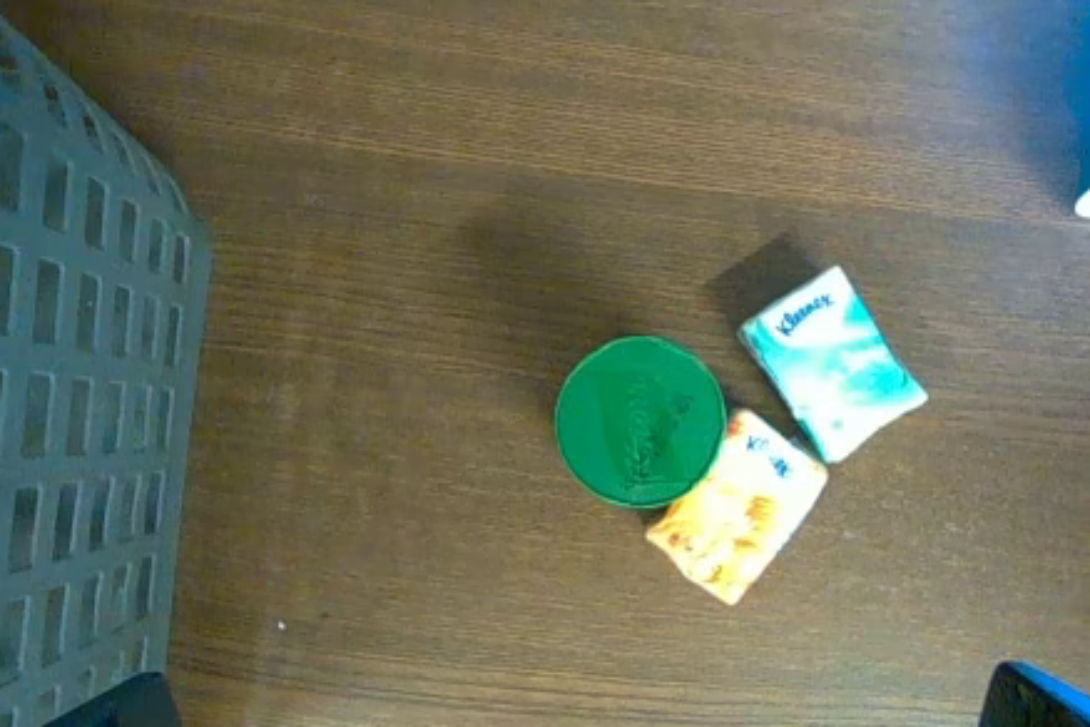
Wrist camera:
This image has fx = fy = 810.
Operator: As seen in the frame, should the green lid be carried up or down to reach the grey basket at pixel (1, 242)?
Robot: up
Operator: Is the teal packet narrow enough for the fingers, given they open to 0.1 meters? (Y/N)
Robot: Y
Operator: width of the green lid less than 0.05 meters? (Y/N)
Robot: N
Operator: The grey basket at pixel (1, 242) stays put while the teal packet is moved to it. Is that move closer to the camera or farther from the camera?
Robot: closer
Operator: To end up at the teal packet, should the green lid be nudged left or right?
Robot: right
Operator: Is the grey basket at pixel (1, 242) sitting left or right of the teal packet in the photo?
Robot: left
